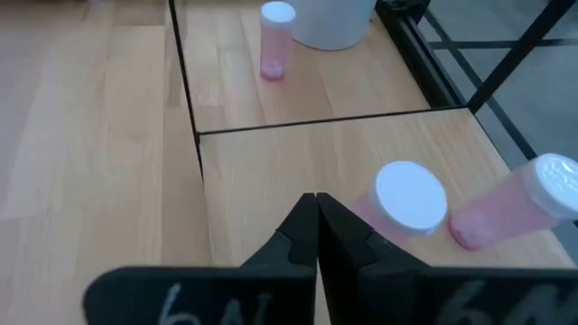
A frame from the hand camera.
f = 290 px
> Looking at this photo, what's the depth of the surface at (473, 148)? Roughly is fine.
20 cm
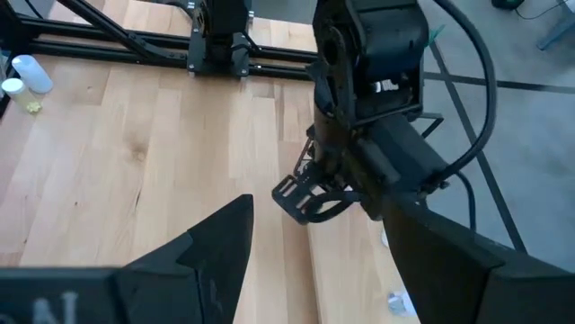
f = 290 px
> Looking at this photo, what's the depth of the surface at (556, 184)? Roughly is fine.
195 cm
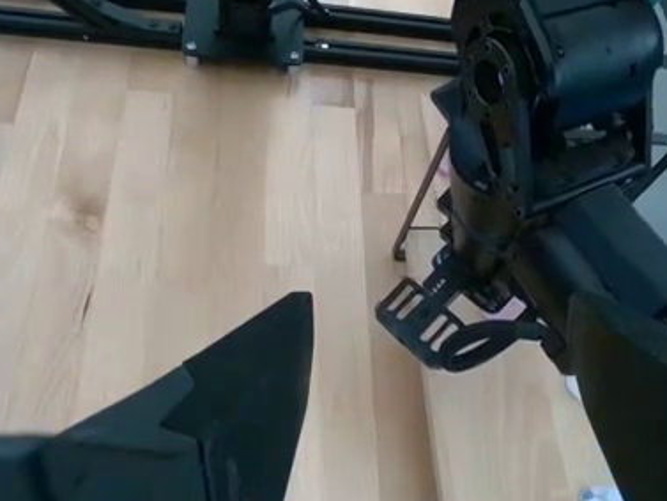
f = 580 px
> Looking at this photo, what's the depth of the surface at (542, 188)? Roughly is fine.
23 cm
